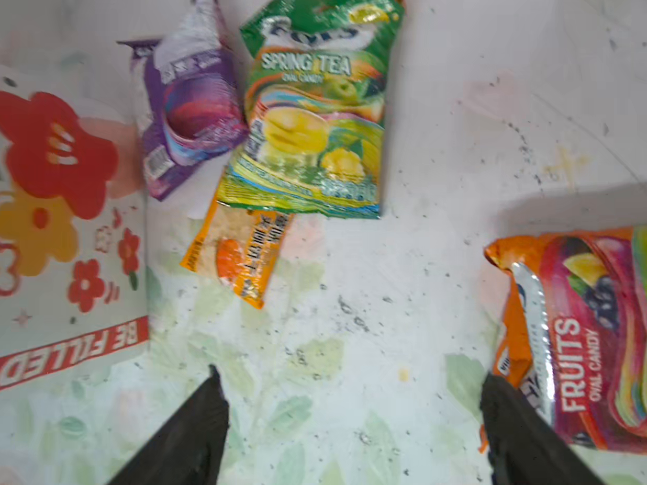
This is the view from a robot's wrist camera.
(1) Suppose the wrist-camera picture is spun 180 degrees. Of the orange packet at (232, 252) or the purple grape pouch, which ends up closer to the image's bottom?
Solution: the purple grape pouch
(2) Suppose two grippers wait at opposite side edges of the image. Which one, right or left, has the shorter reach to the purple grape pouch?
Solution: left
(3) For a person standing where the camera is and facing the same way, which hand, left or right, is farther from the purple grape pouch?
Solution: right
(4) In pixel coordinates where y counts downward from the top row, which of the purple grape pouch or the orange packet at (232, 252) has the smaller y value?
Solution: the purple grape pouch
